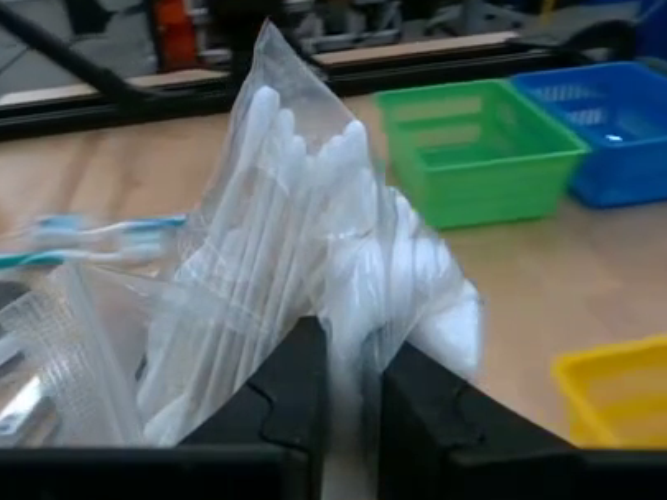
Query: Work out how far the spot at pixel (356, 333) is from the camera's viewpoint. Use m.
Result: About 0.097 meters.
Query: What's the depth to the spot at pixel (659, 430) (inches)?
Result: It's 9.0 inches away.
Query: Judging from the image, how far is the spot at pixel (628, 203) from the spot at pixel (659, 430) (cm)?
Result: 21.6 centimeters
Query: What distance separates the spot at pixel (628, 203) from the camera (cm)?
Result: Somewhere near 39.9 centimeters.
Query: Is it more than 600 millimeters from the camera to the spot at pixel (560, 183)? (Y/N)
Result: N
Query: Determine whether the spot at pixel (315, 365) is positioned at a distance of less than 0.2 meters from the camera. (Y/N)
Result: Y
